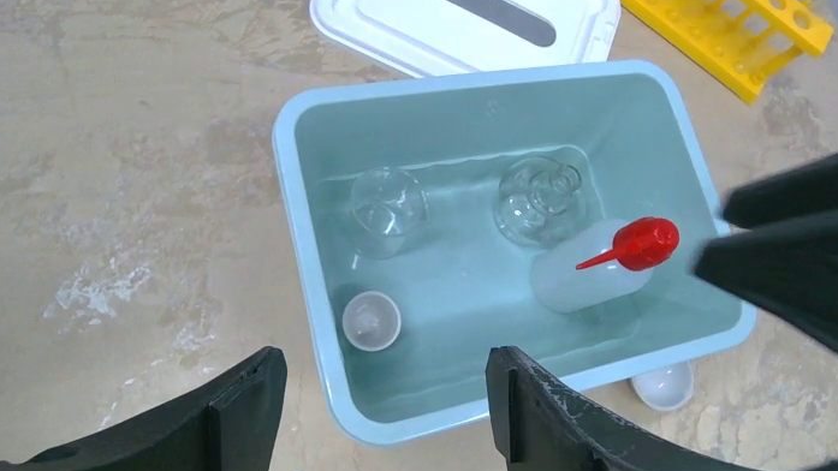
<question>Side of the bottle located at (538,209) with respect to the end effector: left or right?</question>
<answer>Right</answer>
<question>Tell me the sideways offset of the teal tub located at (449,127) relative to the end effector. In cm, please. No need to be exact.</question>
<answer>3 cm to the right</answer>
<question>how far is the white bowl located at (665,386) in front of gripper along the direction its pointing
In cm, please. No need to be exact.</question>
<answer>About 15 cm</answer>
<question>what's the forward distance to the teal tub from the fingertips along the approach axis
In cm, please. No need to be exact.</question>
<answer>About 25 cm</answer>
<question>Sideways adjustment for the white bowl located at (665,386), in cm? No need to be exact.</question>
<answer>23 cm to the right</answer>
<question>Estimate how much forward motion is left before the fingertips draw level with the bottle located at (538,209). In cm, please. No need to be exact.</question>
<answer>About 24 cm</answer>
